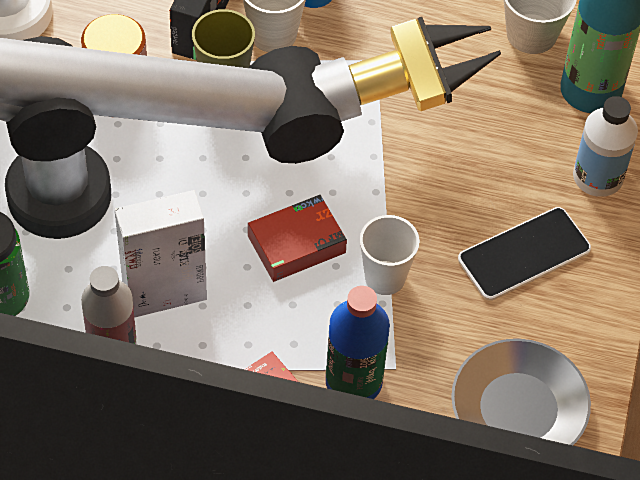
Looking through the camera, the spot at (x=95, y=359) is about 145 cm away.
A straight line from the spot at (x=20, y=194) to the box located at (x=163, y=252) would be 23 cm long.
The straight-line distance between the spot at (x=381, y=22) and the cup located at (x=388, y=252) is 35 cm.
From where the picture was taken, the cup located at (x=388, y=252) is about 212 cm away.
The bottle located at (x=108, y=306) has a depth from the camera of 196 cm.
